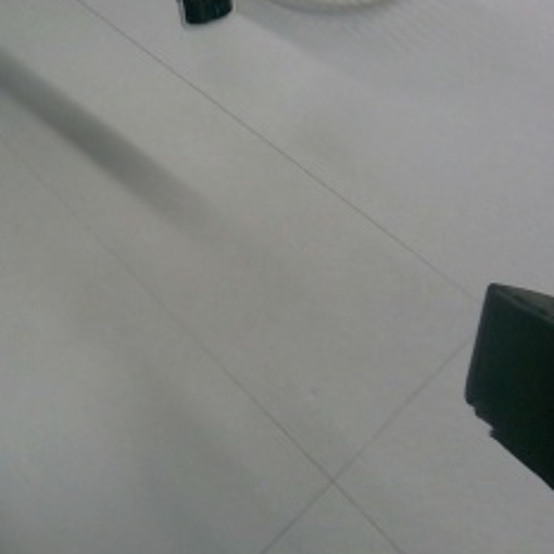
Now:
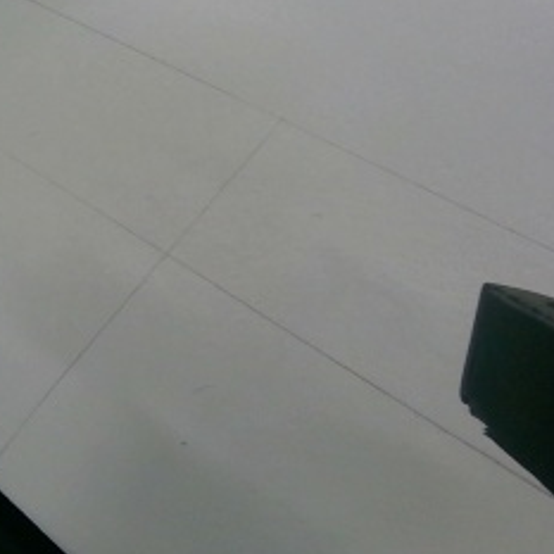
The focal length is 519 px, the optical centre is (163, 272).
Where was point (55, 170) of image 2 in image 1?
[203, 324]
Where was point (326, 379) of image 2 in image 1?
out of view
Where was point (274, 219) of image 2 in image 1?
[473, 458]
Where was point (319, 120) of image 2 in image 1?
hidden
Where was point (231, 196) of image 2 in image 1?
[419, 410]
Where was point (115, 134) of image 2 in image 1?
[279, 289]
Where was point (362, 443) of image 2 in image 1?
out of view
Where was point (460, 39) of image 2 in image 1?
out of view
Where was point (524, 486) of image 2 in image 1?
out of view
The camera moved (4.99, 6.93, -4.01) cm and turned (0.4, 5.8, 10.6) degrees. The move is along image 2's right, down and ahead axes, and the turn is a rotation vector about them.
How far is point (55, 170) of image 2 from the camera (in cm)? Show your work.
In image 1: (203, 324)
Lens distortion: small
Corrected for the turn = (203, 324) rotated by (-0.4, -5.8, -10.6) degrees = (160, 324)
Shift in y = 324 - 170 = 154 px
Pixels from centre = 324 - 272 = 52 px
Depth = (focal length · move down - pixels from centre · move ahead) / shift = (519 · 6.93 - 52 · (-4.01)) / 154 = (3596.67 - (-208.52)) / 154 = 3805.19 / 154 = 24.7 cm
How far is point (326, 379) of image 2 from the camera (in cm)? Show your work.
In image 1: out of view, so can't triangulate
Estimated depth ≈ 19.3 cm
